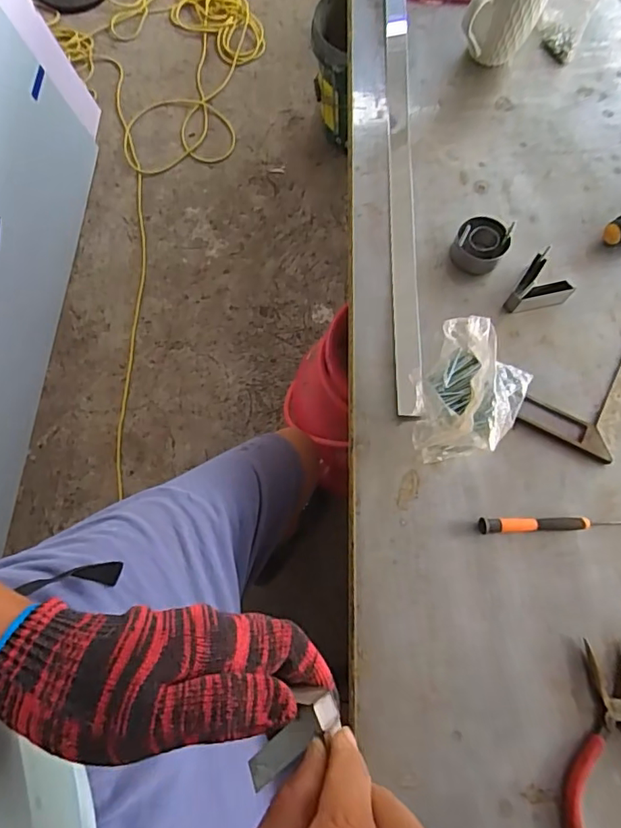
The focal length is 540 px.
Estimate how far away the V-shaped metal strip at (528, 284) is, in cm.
55.2
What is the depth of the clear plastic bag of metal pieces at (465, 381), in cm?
49.9
